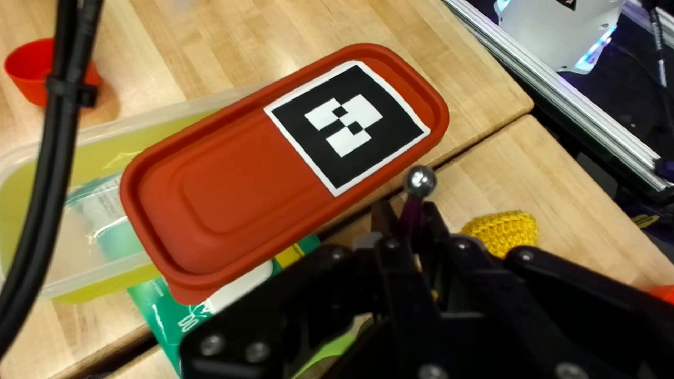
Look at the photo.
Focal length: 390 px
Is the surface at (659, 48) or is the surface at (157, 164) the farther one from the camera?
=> the surface at (659, 48)
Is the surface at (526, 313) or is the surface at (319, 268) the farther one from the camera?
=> the surface at (319, 268)
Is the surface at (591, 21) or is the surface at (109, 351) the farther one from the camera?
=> the surface at (591, 21)
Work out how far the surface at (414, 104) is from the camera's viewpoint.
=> ~12.0 inches
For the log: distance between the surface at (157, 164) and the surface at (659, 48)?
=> ~30.4 inches
